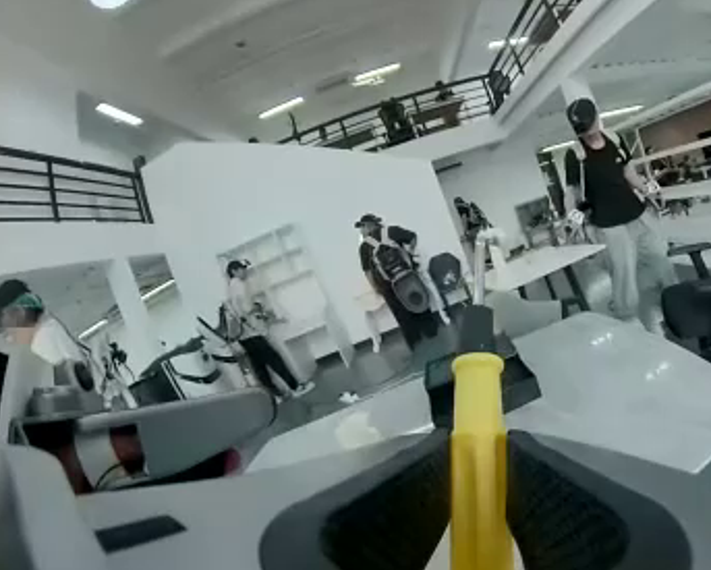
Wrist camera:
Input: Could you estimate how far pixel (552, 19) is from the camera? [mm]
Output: 2936mm
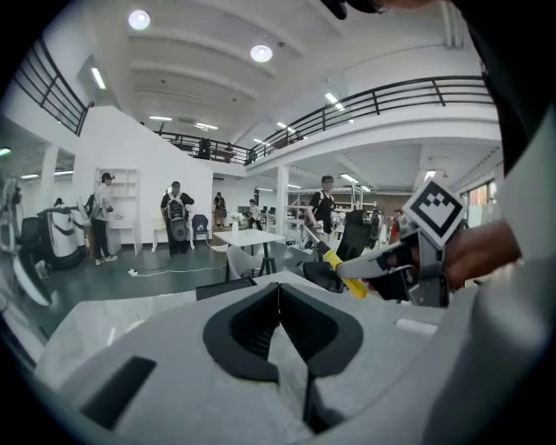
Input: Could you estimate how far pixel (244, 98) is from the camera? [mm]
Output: 4859mm
